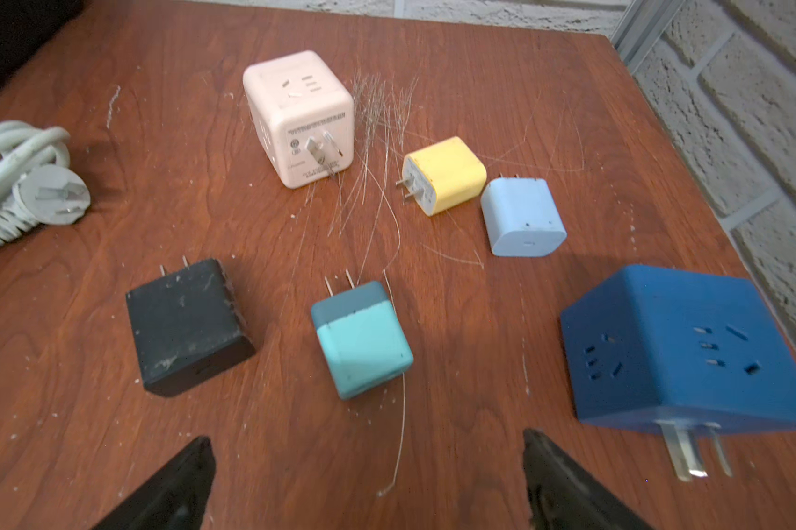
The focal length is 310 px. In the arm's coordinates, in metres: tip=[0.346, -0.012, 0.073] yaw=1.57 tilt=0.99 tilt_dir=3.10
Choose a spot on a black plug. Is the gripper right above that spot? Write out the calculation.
Black plug: at (185, 329)
Going straight down, the gripper lands at: (365, 460)
Offset right in the image: about -0.087 m
Offset up in the image: about 0.049 m
Image right, in the arm's axes = (cos(yaw), sin(yaw)) = (cos(1.57), sin(1.57)) = (0.001, 1.000)
Image up, in the arm's axes = (-sin(yaw), cos(yaw)) = (-1.000, 0.001)
Move = offset right * image right + offset up * image up = -0.087 * (0.001, 1.000) + 0.049 * (-1.000, 0.001) = (-0.049, -0.087) m
Target = tip + move = (0.346, -0.012) + (-0.049, -0.087) = (0.297, -0.099) m
Distance to move = sqrt((-0.049)^2 + (-0.087)^2) = 0.100 m
Lined up (within 0.02 m)? 0.100 >= 0.02, so no
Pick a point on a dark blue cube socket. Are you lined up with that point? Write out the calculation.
Dark blue cube socket: at (686, 349)
Going straight down, the gripper lands at: (365, 460)
Offset right in the image: about 0.126 m
Offset up in the image: about 0.037 m
Image right, in the arm's axes = (cos(yaw), sin(yaw)) = (cos(1.57), sin(1.57)) = (0.001, 1.000)
Image up, in the arm's axes = (-sin(yaw), cos(yaw)) = (-1.000, 0.001)
Move = offset right * image right + offset up * image up = 0.126 * (0.001, 1.000) + 0.037 * (-1.000, 0.001) = (-0.037, 0.126) m
Target = tip + move = (0.346, -0.012) + (-0.037, 0.126) = (0.309, 0.114) m
Distance to move = sqrt((-0.037)^2 + 0.126^2) = 0.131 m
Lined up (within 0.02 m)? 0.131 >= 0.02, so no
